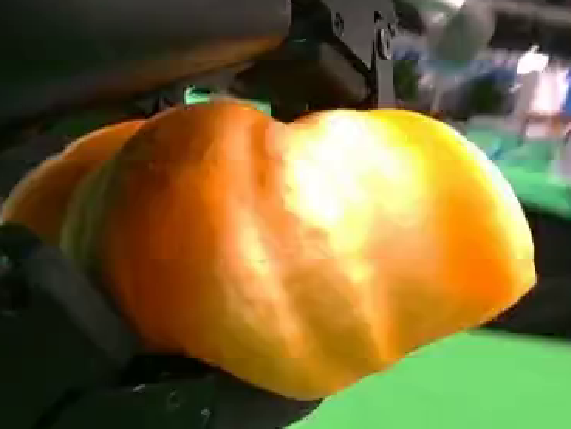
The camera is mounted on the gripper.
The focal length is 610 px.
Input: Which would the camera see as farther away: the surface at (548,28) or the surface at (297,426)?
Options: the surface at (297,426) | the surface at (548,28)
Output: the surface at (548,28)
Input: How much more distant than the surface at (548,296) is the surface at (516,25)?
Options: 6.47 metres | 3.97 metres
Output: 3.97 metres
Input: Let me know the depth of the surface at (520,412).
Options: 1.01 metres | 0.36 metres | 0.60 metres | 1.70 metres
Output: 0.36 metres
